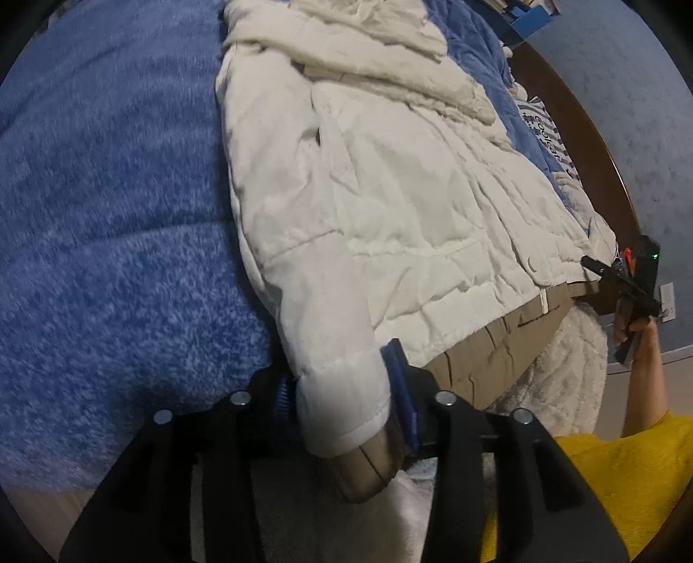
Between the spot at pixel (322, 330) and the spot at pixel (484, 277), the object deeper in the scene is the spot at pixel (484, 277).
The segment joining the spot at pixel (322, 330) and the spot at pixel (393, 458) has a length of 6 centimetres.
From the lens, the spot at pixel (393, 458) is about 9 centimetres away.
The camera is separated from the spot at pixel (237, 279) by 12 centimetres.
